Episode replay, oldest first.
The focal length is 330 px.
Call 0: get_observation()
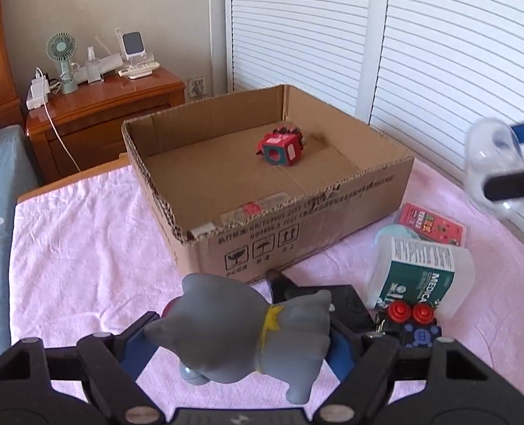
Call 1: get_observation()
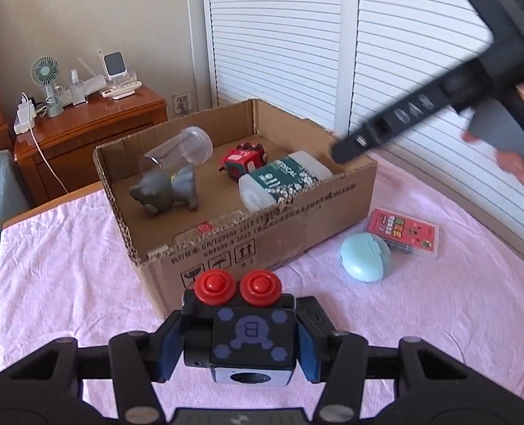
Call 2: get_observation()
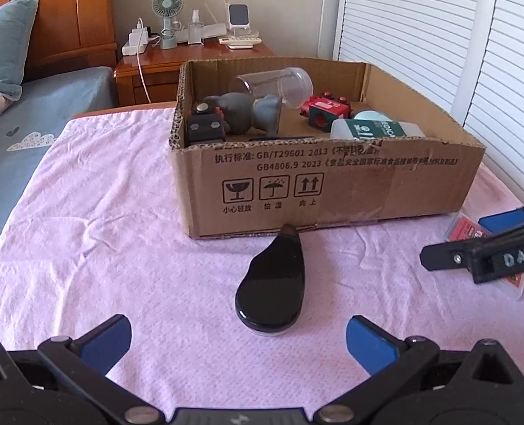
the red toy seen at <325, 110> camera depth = 34 cm
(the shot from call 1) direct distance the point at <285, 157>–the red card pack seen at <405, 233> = 16 cm
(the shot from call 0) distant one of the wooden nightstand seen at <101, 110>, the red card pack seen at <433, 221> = the wooden nightstand
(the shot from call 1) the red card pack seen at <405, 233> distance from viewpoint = 34 cm
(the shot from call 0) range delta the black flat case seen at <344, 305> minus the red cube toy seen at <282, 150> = -12 cm
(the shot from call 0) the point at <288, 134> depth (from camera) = 40 cm
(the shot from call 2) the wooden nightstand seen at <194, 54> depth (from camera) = 90 cm
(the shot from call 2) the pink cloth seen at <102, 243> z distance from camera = 23 cm
